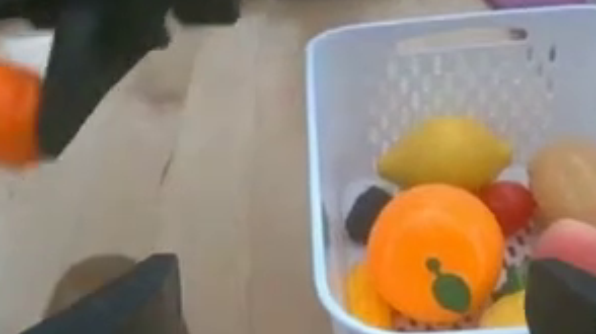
### Is the surface at (428, 148) less than 20cm from the camera?
no

### How far back from the lens is the surface at (84, 1)? Roughly is fine.
27cm

### Distance, the surface at (475, 69) to the surface at (142, 270)? Roughly is fine.
26cm

### I'd like the distance from the camera to the surface at (556, 211). Roughly is fine.
29cm

### Work out which of the surface at (142, 270) and the surface at (475, 69) is closer to the camera.
the surface at (142, 270)

### Looking at this photo, what's the depth of the surface at (3, 225)? Roughly is fine.
36cm

